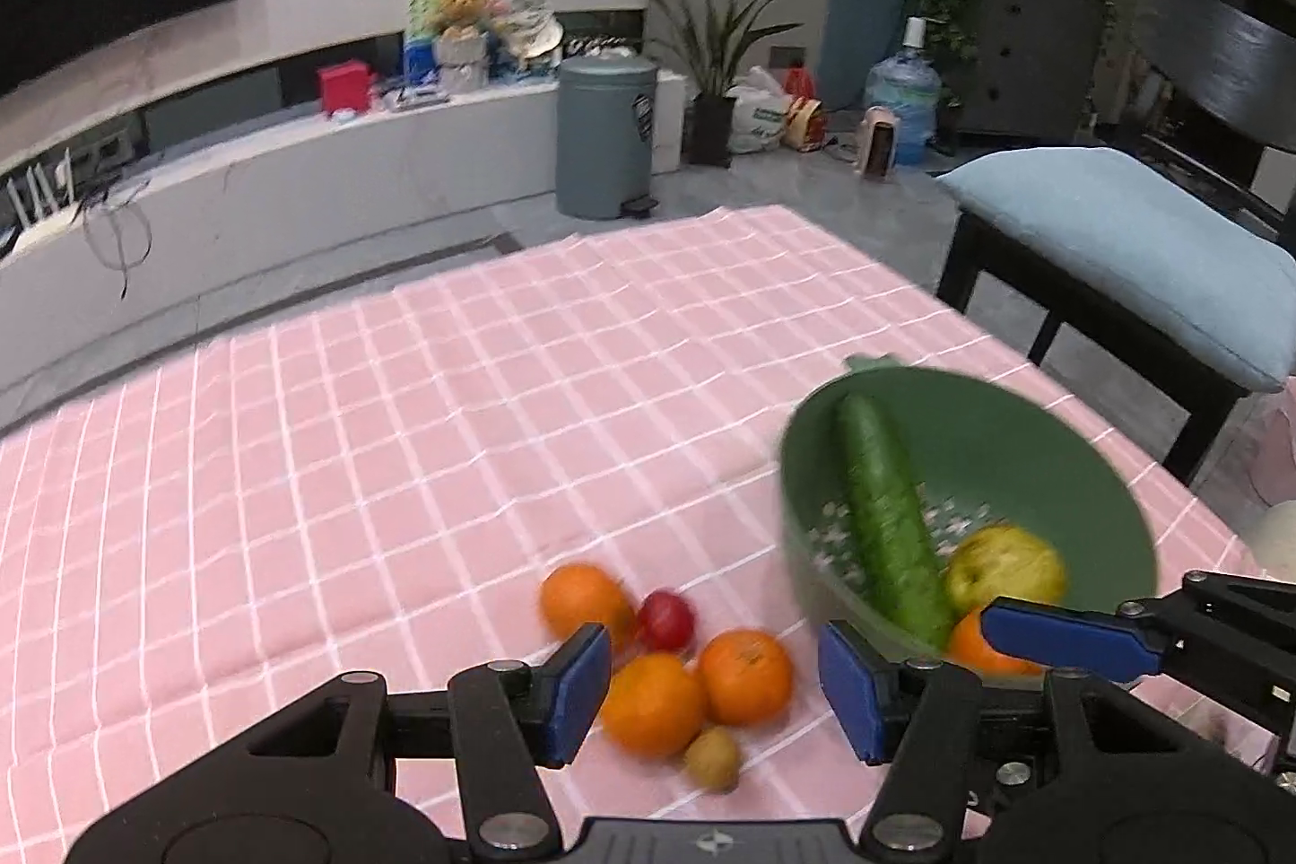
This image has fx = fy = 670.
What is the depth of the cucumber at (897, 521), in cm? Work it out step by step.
Actual span ≈ 3.6 cm
Edge pixels: (852, 534), (923, 514)
Span in the image = √((923 − 852)² + (534 − 514)²) = 74 px
Distance from the camera = focal length × actual span / span in the image = 670 × 3.6 / 74 = 32.6 cm
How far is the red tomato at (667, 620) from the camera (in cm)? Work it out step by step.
Actual span ≈ 2.5 cm
Edge pixels: (639, 620), (694, 620)
Span in the image = 694 − 639 = 55 px
Distance from the camera = focal length × actual span / span in the image = 670 × 2.5 / 55 = 30.5 cm
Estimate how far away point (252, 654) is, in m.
0.27
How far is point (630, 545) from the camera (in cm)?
35.2
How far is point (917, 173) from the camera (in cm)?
217.5
